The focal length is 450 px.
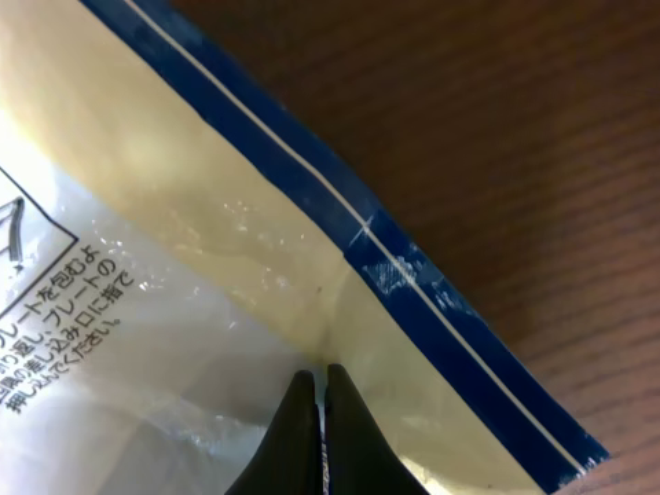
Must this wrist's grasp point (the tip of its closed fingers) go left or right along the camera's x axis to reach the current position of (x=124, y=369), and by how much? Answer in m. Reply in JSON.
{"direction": "left", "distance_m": 0.042}

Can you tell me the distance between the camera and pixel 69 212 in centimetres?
9.4

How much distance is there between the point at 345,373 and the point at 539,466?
4.8 cm

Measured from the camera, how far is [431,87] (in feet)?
0.299

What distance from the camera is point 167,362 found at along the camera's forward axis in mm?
99

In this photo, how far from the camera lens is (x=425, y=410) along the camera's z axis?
0.100 m

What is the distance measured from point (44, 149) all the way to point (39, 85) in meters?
0.013

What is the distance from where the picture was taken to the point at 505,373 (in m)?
0.097

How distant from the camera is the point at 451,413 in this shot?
0.326 ft

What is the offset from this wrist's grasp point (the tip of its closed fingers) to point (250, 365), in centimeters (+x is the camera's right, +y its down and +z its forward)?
(-1.3, -0.8, 0.5)

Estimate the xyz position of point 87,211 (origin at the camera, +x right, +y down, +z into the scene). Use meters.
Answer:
(-0.053, -0.008, 0.095)

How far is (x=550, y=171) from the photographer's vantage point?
93mm

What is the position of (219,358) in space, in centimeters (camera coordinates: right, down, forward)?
(-2.5, 2.5, 10.0)

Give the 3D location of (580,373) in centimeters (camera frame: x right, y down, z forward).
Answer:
(5.3, 2.7, 9.7)

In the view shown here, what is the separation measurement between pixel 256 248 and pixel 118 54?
1.97 inches

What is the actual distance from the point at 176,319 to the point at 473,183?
7.0 centimetres

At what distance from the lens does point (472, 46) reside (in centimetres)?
9.0

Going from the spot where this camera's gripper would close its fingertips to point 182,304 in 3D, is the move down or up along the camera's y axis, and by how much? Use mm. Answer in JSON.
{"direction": "up", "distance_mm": 22}

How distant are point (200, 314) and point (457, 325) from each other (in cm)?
5.6

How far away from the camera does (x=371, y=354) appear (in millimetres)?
99

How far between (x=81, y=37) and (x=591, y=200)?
0.364 feet

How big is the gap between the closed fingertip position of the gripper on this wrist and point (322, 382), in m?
0.007
